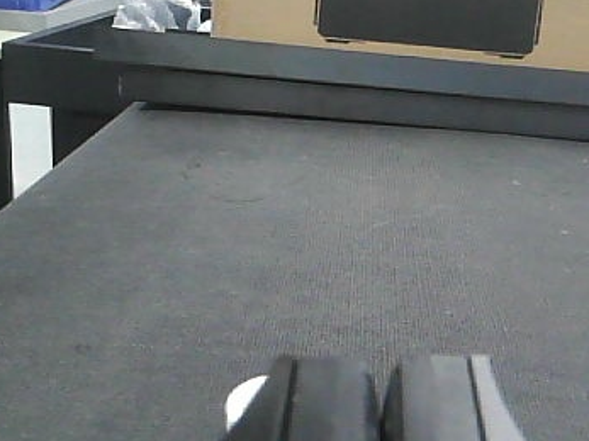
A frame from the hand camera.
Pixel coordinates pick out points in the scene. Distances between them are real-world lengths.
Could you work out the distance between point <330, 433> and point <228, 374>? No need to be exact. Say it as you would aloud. thirty-four centimetres
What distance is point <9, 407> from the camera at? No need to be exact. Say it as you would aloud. thirty-nine centimetres
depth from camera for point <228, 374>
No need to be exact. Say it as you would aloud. forty-two centimetres
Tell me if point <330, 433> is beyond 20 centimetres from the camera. no
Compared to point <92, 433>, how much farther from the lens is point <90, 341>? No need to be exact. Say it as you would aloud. seven centimetres
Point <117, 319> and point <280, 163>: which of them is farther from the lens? point <280, 163>
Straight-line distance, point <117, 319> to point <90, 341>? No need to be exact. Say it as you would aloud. three centimetres
